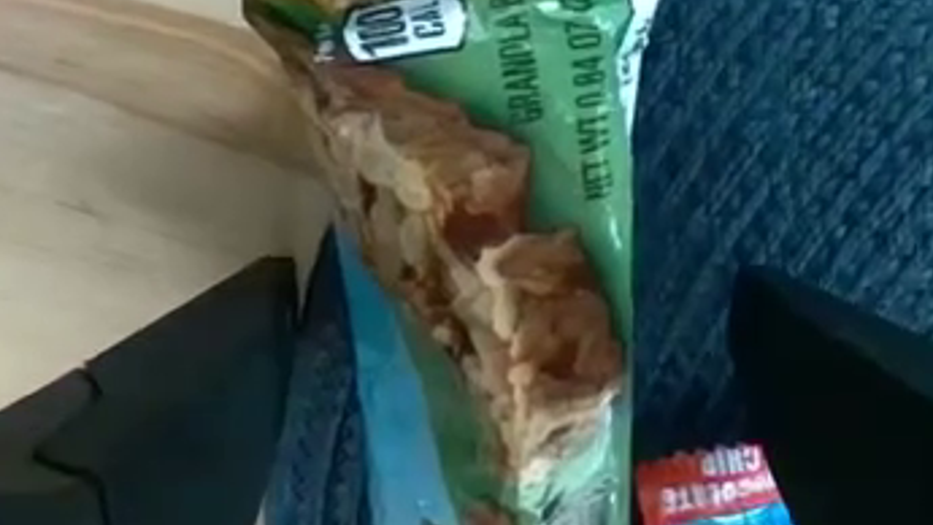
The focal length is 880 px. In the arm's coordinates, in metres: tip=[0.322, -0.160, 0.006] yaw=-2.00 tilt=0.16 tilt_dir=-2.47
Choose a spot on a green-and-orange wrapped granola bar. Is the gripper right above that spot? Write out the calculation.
Green-and-orange wrapped granola bar: pixel (488, 174)
Going straight down, the gripper lands at: (530, 305)
Error right in the picture ≈ -0.009 m
Error up in the picture ≈ 0.028 m
Picture right, in the arm's axes = (cos(yaw), sin(yaw)) = (cos(-2.00), sin(-2.00)) = (-0.416, -0.909)
Picture up, in the arm's axes = (-sin(yaw), cos(yaw)) = (0.909, -0.416)
Move = error right * picture right + error up * picture up = -0.009 * (-0.416, -0.909) + 0.028 * (0.909, -0.416) = (0.029, -0.003) m
Goal = tip + move = (0.322, -0.160) + (0.029, -0.003) = (0.351, -0.163) m
Distance to move = sqrt(0.029^2 + (-0.003)^2) = 0.029 m
Lined up (within 0.02 m)? 0.029 >= 0.02, so no
